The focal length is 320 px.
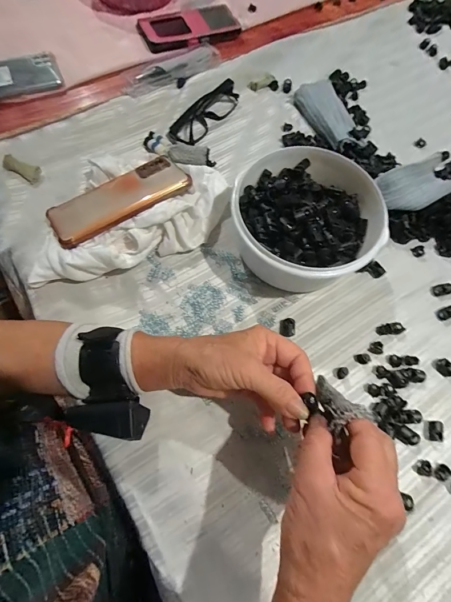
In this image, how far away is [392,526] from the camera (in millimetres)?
185

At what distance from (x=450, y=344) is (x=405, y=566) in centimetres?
22.6

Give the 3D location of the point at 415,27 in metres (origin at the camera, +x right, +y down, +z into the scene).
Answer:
(0.369, -0.532, 0.619)

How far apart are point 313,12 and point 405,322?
0.683 metres

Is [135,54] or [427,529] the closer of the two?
[427,529]

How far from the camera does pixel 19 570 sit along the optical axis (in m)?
0.238

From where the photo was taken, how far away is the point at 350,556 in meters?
0.182

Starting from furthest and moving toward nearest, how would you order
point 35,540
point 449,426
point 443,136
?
point 443,136, point 449,426, point 35,540

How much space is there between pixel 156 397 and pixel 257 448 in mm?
111

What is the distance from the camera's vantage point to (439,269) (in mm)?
401

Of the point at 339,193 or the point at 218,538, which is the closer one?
the point at 218,538

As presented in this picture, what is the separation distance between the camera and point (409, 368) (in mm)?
345

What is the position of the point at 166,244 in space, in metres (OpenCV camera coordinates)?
(-0.068, -0.066, 0.369)

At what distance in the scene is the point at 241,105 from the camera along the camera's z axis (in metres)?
0.497

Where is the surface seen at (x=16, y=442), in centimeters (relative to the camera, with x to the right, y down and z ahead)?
(-19.0, 12.9, 29.1)

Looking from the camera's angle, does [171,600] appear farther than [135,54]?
No

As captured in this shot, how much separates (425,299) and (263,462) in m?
0.269

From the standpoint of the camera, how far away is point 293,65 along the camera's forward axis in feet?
1.770

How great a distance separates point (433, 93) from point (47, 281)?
26.30 inches

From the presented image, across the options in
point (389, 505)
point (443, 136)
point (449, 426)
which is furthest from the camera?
point (443, 136)

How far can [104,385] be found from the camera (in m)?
0.291

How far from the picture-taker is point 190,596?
0.864 feet

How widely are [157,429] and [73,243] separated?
0.698ft
